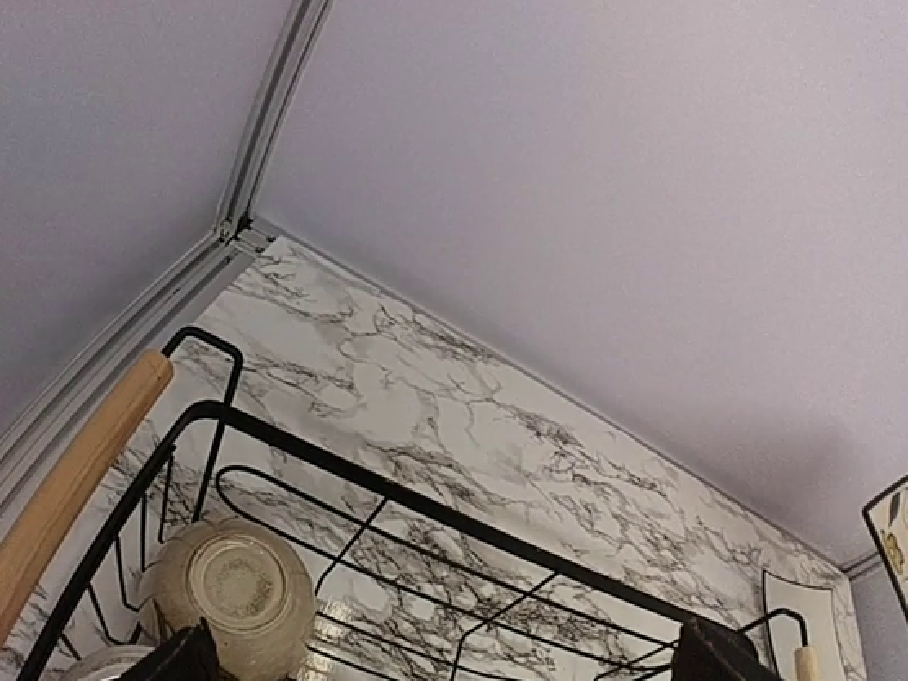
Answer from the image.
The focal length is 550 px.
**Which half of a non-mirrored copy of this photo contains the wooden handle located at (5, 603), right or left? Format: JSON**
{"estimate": "left"}

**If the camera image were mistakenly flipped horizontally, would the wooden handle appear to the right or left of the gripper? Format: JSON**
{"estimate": "right"}

